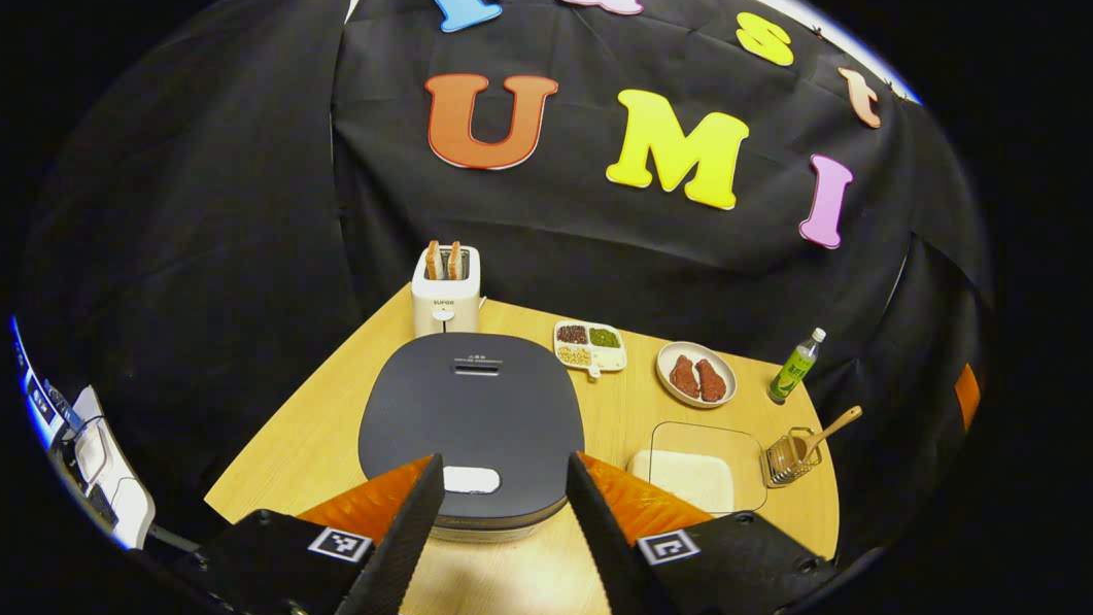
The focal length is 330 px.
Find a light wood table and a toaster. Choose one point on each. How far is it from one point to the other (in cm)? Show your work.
Light wood table: at (319, 440), depth ≈ 43.0 cm
Toaster: at (445, 296), depth ≈ 54.2 cm
Gap across the image ≈ 33.1 cm
Depth gap = 54.2 - 43.0 = 11.2 cm
Straight-line distance = sqrt(gap across the image^2 + depth gap^2) = sqrt(33.1^2 + 11.2^2) = 34.9 cm
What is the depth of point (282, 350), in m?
0.842
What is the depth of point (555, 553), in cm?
31.2
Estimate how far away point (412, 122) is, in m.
0.687
